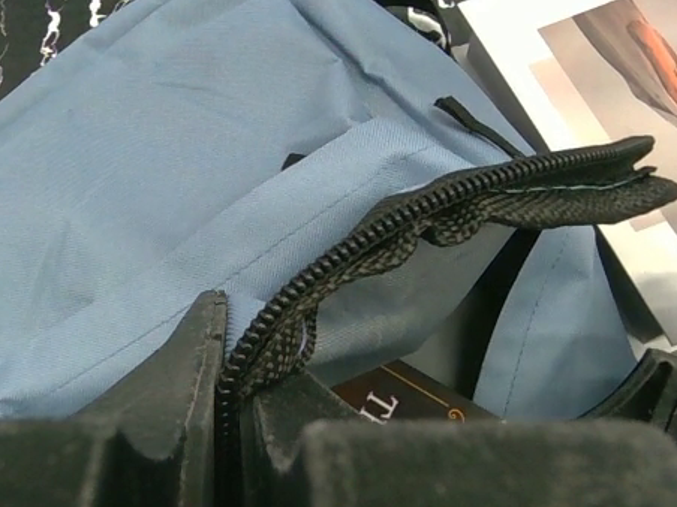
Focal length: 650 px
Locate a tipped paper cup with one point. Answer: not visible
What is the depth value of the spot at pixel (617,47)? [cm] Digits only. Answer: 38.1
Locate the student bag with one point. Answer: (93,198)
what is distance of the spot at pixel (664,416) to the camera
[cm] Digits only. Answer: 24.5
